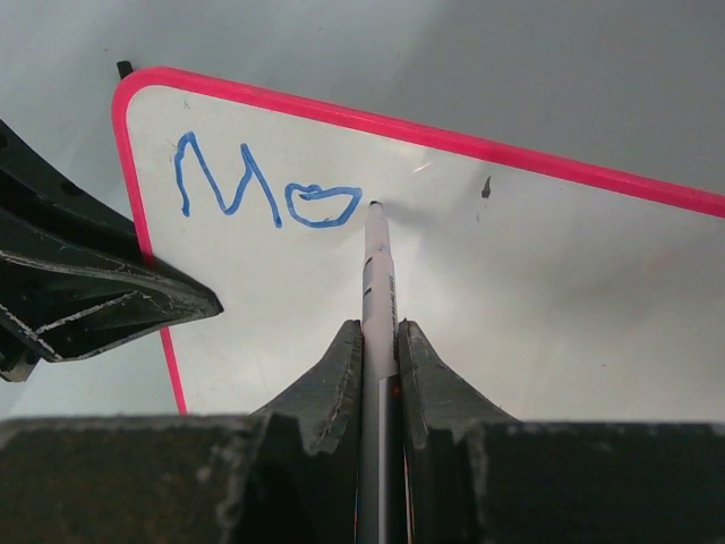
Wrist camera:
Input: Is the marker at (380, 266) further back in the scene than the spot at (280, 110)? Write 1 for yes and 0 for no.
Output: 0
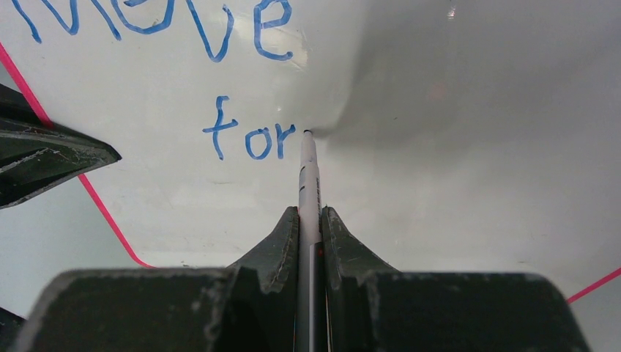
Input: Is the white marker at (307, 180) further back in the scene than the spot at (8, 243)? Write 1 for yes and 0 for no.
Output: 0
